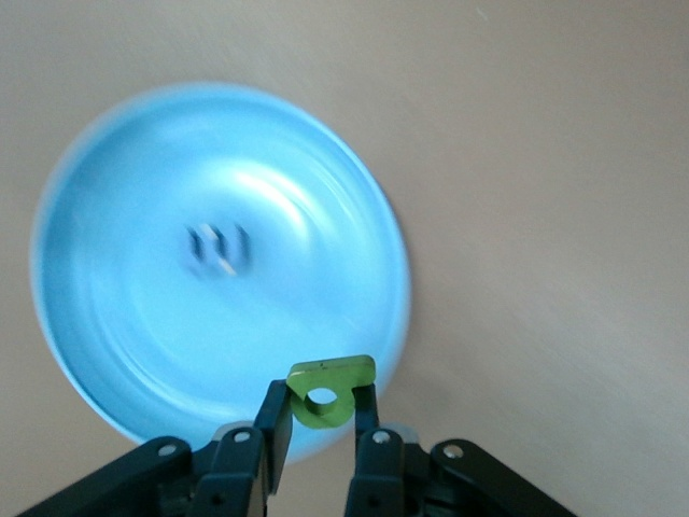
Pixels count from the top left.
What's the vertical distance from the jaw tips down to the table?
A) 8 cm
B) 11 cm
A) 8 cm
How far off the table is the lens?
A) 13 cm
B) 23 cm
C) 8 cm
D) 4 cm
B) 23 cm
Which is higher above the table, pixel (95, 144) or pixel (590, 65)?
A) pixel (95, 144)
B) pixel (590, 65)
A) pixel (95, 144)
